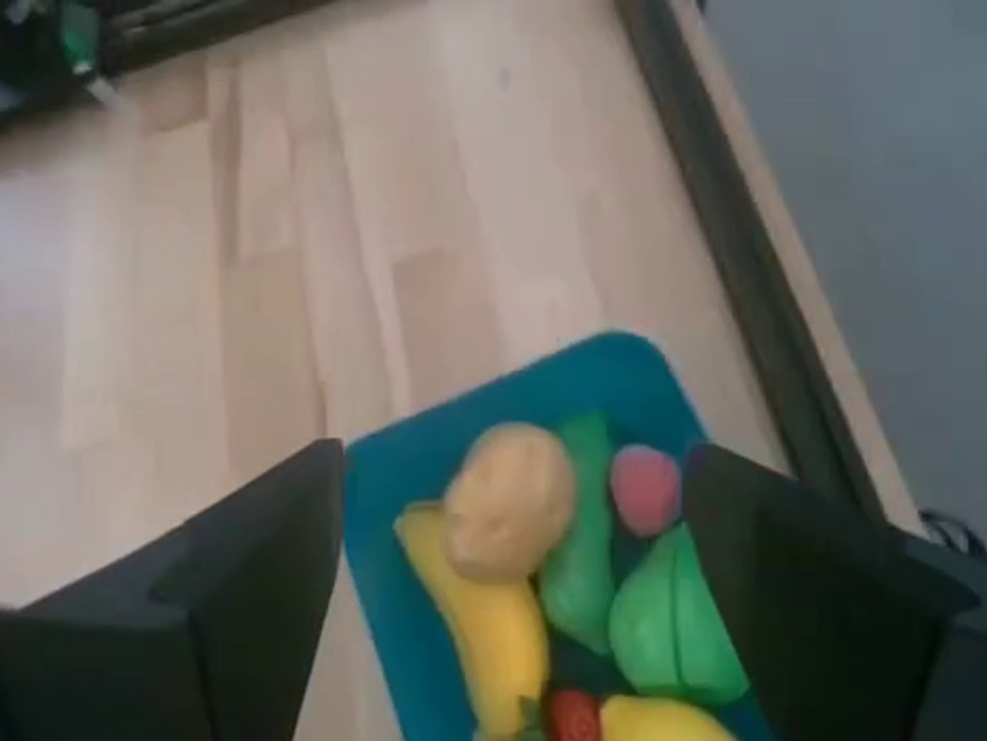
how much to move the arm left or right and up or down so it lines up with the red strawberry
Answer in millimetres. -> Right by 34 millimeters, then down by 132 millimeters
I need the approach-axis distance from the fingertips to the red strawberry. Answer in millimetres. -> 83 millimeters
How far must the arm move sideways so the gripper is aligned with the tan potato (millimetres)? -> Right by 11 millimeters
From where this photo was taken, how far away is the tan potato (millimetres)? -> 227 millimeters
